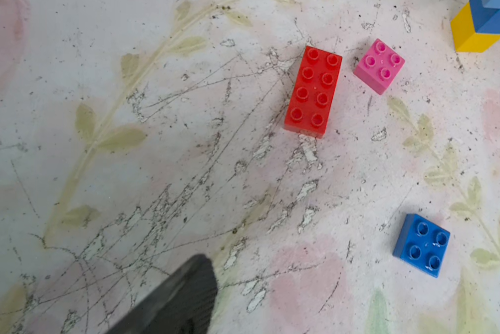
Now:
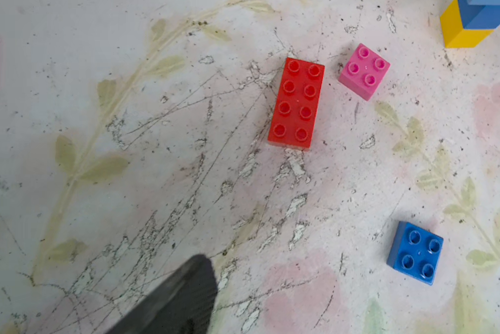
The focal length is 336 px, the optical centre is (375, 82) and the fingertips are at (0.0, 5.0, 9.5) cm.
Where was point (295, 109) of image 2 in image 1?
[312, 95]
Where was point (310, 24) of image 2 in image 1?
[329, 18]
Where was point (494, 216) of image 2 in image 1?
[498, 217]
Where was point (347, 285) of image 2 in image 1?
[352, 273]
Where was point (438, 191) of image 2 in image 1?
[446, 188]
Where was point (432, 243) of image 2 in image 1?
[440, 235]
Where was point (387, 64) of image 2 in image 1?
[402, 61]
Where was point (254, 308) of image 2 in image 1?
[261, 288]
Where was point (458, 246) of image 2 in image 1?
[463, 243]
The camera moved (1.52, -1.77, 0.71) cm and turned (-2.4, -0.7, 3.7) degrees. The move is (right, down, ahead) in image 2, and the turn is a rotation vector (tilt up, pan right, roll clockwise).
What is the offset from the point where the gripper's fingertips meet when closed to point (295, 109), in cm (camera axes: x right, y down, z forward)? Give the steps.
Match in image 1: (312, 95)
Lens distortion: small
Without the rotation = (312, 95) rotated by (2.4, 0.7, -3.7) degrees = (317, 85)
Disparity in y = 85 - 109 = -24 px
Pixels from centre = 85 - 82 = 3 px
Depth = (focal length * move down - pixels from centre * move ahead) / disparity = (336 * (-1.77) - 3 * 0.71) / (-24) = (-594.72 - 2.13) / (-24) = -596.85 / (-24) = 24.9 cm
Right of the camera: about -5.9 cm
Down from the camera: about 1.8 cm
Offset = (right, down, depth) - fingertips = (-5.9, 1.8, 24.9) - (0.0, 5.0, 9.5) = (-5.9, -3.2, 15.4) cm
Between the fingers? no
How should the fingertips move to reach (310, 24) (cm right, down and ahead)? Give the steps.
Match in image 1: (329, 18)
Lens distortion: small
Without the rotation = (329, 18) rotated by (2.4, 0.7, -3.7) degrees = (328, 6)
Disparity in x = 328 - 310 = 18 px
Pixels from centre = 328 - 375 = -47 px
Depth = (focal length * move right - pixels from centre * move ahead) / disparity = (336 * 1.52 - (-47) * 0.71) / 18 = (510.72 - (-33.37)) / 18 = 544.09 / 18 = 30.2 cm
Right of the camera: about -5.8 cm
Down from the camera: about -4.9 cm
Offset = (right, down, depth) - fingertips = (-5.8, -4.9, 30.2) - (0.0, 5.0, 9.5) = (-5.8, -9.9, 20.7) cm
Between the fingers? no
